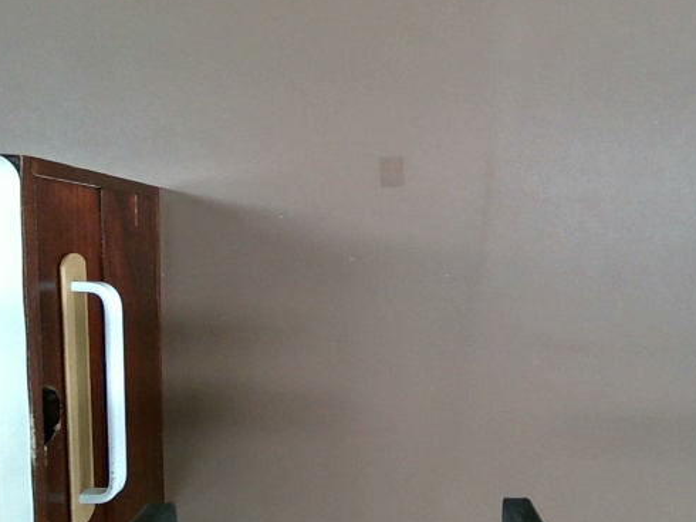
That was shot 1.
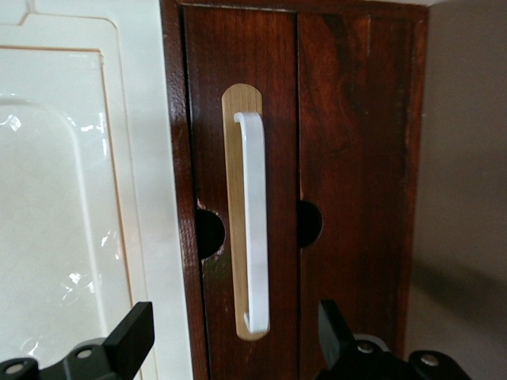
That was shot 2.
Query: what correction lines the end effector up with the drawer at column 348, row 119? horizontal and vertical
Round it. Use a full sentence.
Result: Lining the jaws up with the drawer at column 348, row 119 requires a translation of 9 centimeters right and 10 centimeters up.
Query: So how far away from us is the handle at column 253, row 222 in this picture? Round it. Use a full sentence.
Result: The camera sees the handle at column 253, row 222 at a depth of 21 centimeters.
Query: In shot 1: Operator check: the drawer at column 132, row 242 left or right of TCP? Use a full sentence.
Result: Aligning the TCP with the drawer at column 132, row 242 requires a shift to the left.
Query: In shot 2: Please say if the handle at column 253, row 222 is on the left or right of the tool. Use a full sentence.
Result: To line up with the handle at column 253, row 222, the gripper must shift right.
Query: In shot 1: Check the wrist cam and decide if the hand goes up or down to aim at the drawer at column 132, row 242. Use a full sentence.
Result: To point straight at the drawer at column 132, row 242, the robot's hand shifts in its camera picture up.
